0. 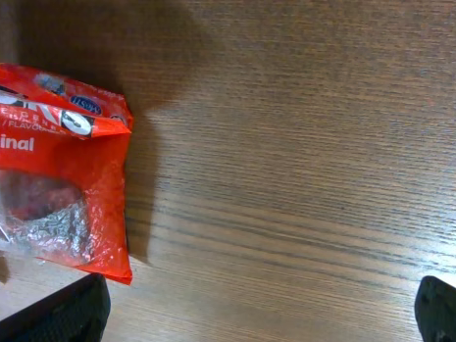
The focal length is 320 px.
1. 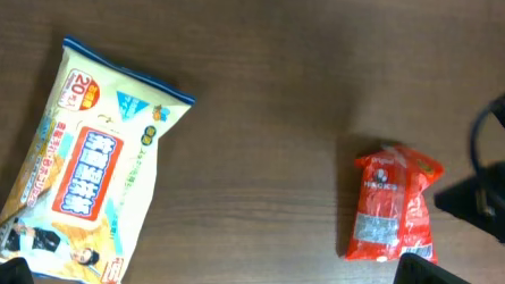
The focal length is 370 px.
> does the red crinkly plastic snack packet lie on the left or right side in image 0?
Left.
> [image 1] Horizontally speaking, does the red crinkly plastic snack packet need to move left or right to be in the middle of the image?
Left.
